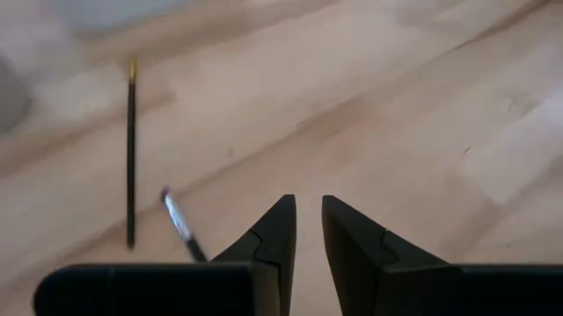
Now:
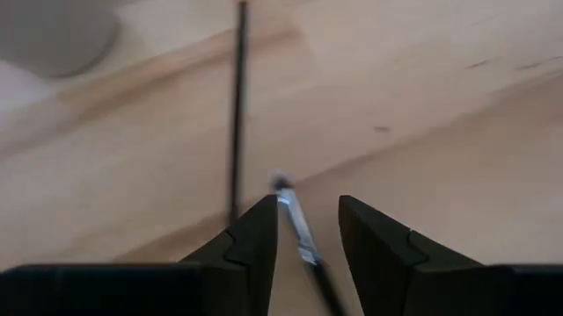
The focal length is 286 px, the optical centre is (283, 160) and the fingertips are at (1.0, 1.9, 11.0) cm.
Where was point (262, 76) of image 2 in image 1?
[150, 127]
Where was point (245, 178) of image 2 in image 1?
[138, 195]
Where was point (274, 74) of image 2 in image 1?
[159, 124]
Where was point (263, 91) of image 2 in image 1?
[151, 137]
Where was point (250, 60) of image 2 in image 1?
[140, 116]
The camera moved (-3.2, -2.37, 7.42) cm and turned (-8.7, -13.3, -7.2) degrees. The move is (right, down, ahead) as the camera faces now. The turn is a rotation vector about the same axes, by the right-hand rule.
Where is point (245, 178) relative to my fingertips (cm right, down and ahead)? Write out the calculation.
In image 1: (138, 195)
Lens distortion: small
With the camera's turn undone = (138, 195) rotated by (8.7, 13.3, 7.2) degrees = (214, 137)
Parallax in y = 137 − 178 = -41 px
Pixels from centre = 137 − 160 = -23 px
Depth = (focal length × move down − pixels from centre × move ahead) ÷ parallax = (286 × (-2.37) − (-23) × 7.42) ÷ (-41) = (-677.82 − (-170.66)) ÷ (-41) = -507.16 ÷ (-41) = 12.4 cm
Right of the camera = (x − centre x) × depth ÷ focal length = (245 − 283) × 12.4 ÷ 286 = -1.6 cm
Down from the camera = (y − centre y) × depth ÷ focal length = (178 − 160) × 12.4 ÷ 286 = 0.8 cm
Offset = (right, down, depth) − fingertips = (-1.6, 0.8, 12.4) − (1.0, 1.9, 11.0) = (-2.6, -1.1, 1.4) cm
Between the fingers? no
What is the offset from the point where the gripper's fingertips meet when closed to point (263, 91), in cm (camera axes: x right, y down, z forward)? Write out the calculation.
In image 1: (151, 137)
Lens distortion: small
With the camera's turn undone = (151, 137) rotated by (8.7, 13.3, 7.2) degrees = (229, 84)
Parallax in x = 229 − 263 = -34 px
Pixels from centre = 229 − 283 = -54 px
Depth = (focal length × move right − pixels from centre × move ahead) ÷ parallax = (286 × (-3.2) − (-54) × 7.42) ÷ (-34) = (-915.2 − (-400.68)) ÷ (-34) = -514.52 ÷ (-34) = 15.1 cm
Right of the camera = (x − centre x) × depth ÷ focal length = (263 − 283) × 15.1 ÷ 286 = -1.1 cm
Down from the camera = (y − centre y) × depth ÷ focal length = (91 − 160) × 15.1 ÷ 286 = -3.6 cm
Offset = (right, down, depth) − fingertips = (-1.1, -3.6, 15.1) − (1.0, 1.9, 11.0) = (-2.1, -5.5, 4.1) cm
Between the fingers? no
